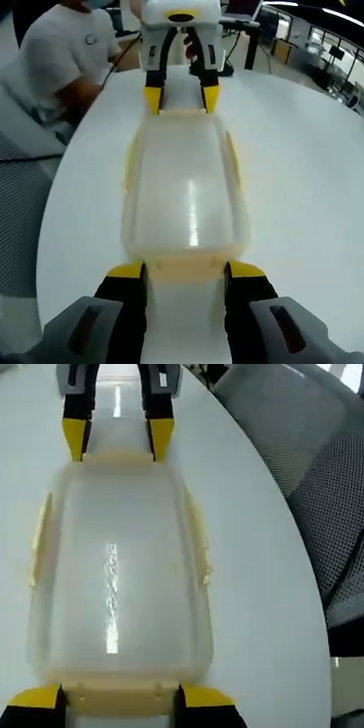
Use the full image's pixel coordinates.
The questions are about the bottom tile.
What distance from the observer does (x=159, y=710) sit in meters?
0.098

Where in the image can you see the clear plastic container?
(113, 572)

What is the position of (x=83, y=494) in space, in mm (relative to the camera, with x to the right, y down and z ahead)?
(-75, -42, 164)

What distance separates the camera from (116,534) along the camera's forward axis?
0.489ft

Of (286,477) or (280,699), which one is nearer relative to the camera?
(280,699)

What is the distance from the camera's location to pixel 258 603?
156 mm

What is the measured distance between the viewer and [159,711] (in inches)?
3.86

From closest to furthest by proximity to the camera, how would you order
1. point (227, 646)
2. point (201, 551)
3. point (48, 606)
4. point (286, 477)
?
point (48, 606) < point (227, 646) < point (201, 551) < point (286, 477)

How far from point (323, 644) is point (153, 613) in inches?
5.76

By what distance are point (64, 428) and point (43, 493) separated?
2.38 inches

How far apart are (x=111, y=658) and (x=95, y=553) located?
0.217 feet

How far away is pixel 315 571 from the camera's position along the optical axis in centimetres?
20.1

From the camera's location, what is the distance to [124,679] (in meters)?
0.103

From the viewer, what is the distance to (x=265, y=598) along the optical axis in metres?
0.160

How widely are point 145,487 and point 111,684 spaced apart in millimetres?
145

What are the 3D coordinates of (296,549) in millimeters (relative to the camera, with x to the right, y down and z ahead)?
(107, -1, 195)

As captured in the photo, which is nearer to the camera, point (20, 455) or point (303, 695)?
point (303, 695)

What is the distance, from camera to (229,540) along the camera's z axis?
0.179m
